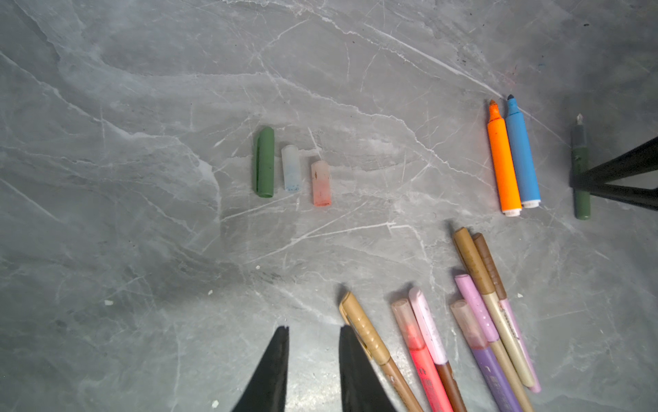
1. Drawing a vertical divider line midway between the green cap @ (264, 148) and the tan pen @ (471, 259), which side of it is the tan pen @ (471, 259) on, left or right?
Right
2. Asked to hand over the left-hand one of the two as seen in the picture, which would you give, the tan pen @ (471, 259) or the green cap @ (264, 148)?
The green cap
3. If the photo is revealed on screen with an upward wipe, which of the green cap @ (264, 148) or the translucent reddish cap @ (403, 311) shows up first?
The translucent reddish cap
